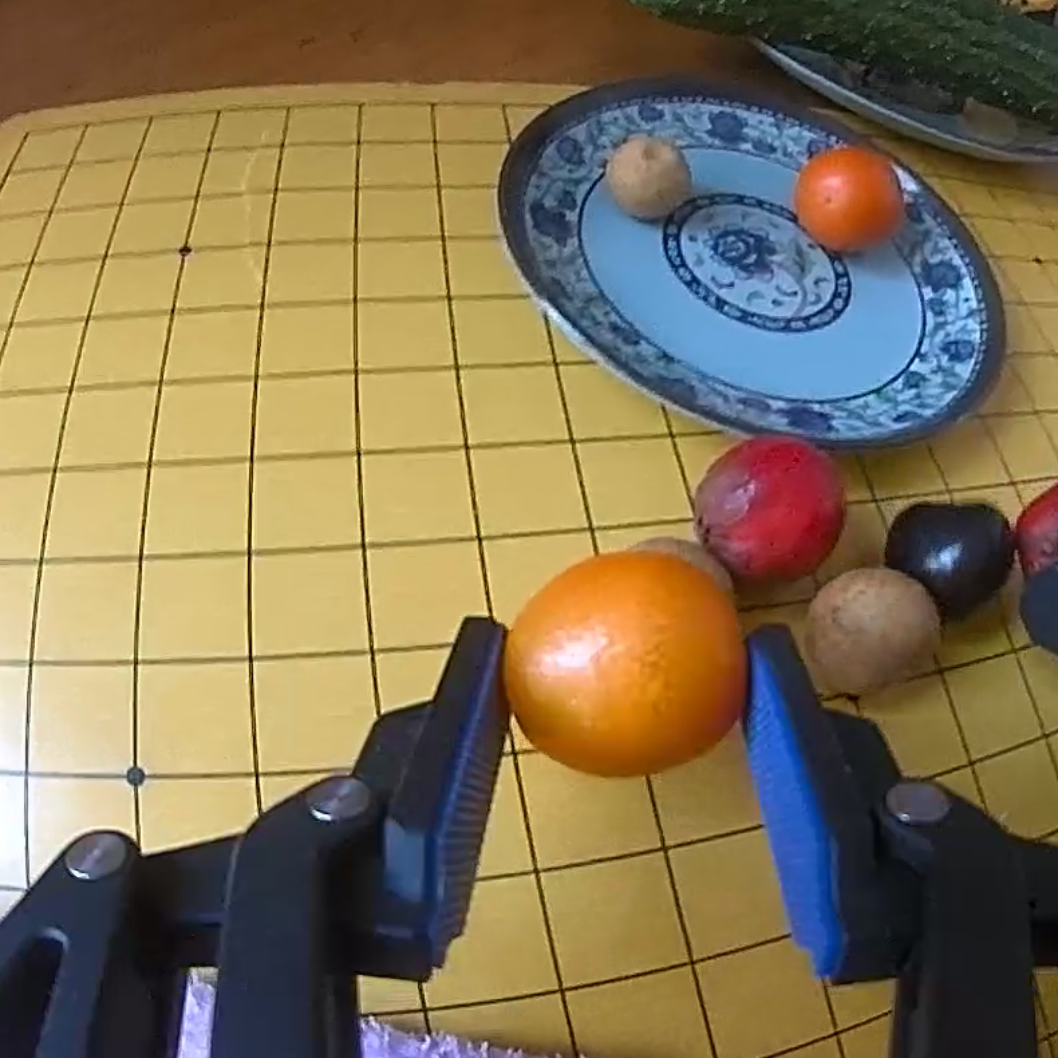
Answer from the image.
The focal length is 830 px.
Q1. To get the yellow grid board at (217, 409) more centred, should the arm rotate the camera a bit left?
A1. yes

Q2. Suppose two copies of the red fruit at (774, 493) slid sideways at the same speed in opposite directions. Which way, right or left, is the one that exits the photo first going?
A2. right

